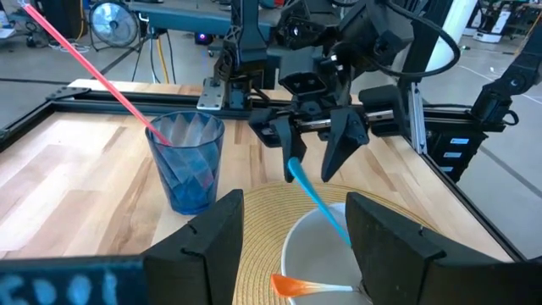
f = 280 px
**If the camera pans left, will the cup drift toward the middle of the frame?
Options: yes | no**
yes

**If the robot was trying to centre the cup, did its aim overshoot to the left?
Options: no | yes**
no

